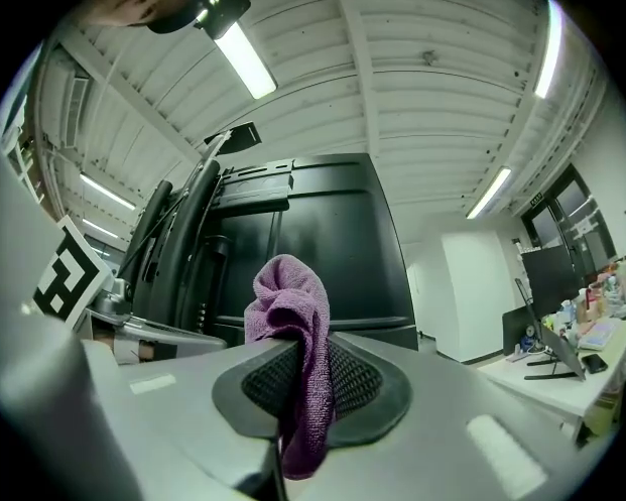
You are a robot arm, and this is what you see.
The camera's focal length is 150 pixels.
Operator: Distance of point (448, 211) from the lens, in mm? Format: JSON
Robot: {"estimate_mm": 2211}
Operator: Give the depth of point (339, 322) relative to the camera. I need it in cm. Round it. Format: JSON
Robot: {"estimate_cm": 25}
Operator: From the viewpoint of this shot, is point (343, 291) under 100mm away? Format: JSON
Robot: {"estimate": false}
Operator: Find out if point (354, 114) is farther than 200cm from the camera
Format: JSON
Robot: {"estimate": false}
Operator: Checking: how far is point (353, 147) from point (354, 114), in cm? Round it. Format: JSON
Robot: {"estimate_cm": 39}
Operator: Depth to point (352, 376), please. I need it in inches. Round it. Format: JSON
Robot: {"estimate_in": 3}
